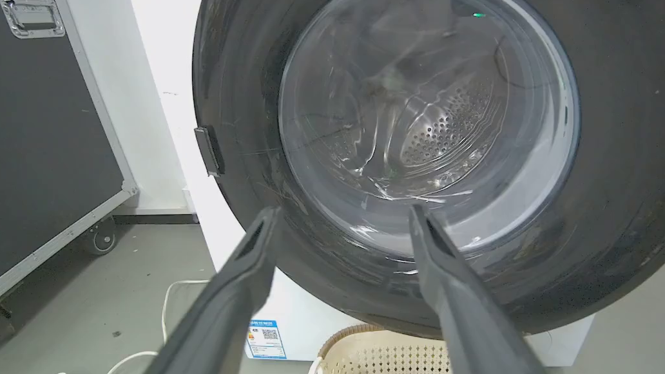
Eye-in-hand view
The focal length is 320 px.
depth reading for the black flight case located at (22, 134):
82cm
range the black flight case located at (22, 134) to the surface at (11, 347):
53cm
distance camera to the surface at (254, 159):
41cm
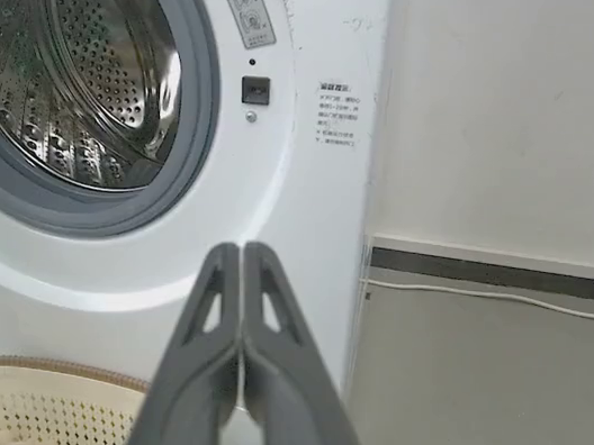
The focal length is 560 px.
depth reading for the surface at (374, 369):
88cm
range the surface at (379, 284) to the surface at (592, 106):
45cm
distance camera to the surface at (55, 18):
70cm
